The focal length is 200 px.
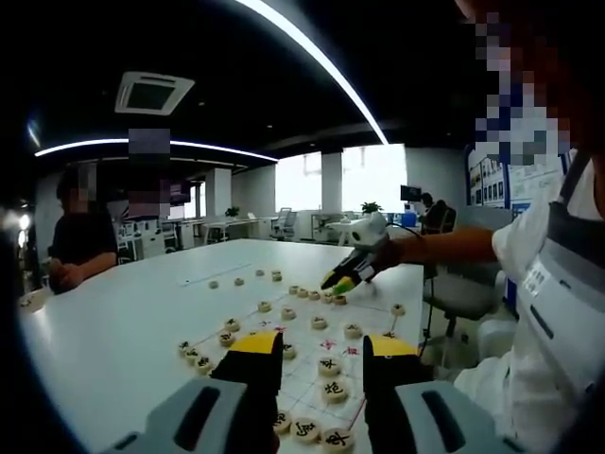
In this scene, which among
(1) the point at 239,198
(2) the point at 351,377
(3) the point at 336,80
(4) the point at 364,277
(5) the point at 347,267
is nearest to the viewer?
(2) the point at 351,377

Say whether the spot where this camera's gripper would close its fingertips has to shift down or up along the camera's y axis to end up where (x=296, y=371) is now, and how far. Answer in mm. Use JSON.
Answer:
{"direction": "down", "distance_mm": 108}

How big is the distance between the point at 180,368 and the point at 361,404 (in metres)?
0.23

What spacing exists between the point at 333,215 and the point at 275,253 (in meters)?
4.00

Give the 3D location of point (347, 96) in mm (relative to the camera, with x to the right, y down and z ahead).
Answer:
(437, -2055, 2220)

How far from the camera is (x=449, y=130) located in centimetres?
299.9

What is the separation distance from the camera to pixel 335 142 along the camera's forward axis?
465.4 centimetres

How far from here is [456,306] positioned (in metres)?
0.70

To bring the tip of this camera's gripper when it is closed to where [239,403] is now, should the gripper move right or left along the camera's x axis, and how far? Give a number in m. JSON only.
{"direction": "left", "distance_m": 0.023}

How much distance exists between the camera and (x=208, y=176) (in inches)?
231.68

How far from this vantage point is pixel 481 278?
85.3 cm

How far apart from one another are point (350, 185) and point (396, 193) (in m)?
1.17

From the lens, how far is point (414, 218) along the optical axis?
84.90 inches

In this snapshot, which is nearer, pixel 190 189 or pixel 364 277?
pixel 364 277

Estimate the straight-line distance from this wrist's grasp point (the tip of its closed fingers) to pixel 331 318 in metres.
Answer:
0.23

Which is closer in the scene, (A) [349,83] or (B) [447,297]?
(B) [447,297]

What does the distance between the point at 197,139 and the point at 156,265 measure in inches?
161.20

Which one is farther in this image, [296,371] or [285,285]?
[285,285]

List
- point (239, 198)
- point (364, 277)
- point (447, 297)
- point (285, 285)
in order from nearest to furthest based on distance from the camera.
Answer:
point (364, 277), point (285, 285), point (447, 297), point (239, 198)

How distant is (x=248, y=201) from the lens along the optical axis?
21.156 feet

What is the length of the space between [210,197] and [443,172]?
681.8 cm

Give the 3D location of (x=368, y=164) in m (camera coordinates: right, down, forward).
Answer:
(1.258, -1.898, 4.457)

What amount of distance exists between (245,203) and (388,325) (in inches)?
271.48

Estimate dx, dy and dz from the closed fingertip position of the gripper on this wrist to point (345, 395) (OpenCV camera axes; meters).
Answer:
(0.034, 0.112, 0.040)

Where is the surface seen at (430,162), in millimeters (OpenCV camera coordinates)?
(2596, -1823, 3725)

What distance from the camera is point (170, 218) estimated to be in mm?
2611

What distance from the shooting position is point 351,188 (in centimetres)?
474.8
